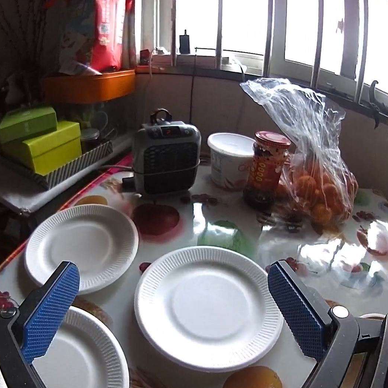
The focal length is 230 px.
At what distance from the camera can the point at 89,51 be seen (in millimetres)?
497

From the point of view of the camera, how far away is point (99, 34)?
1.570 feet

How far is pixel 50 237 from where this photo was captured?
0.30 m

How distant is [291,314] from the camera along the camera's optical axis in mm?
83

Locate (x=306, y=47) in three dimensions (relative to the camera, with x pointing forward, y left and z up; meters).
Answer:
(0.522, -0.347, 0.434)

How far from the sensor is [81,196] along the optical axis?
0.41m

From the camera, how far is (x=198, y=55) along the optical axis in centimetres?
59.3

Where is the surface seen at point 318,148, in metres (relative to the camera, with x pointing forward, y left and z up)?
(0.405, -0.253, 0.090)

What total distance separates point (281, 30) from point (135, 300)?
29.38 inches

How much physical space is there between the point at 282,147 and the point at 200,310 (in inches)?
10.83

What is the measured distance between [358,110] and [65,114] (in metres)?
0.86

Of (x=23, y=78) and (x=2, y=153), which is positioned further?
(x=23, y=78)

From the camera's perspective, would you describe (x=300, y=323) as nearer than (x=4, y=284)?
Yes

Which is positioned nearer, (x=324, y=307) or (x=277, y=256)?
(x=324, y=307)

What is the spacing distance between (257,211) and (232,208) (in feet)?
0.16

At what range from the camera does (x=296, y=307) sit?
0.260 feet

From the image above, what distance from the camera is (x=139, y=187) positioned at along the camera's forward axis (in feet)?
1.31

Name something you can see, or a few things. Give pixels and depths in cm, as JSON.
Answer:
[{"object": "small paper plate", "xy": [208, 306], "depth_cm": 25.0}]
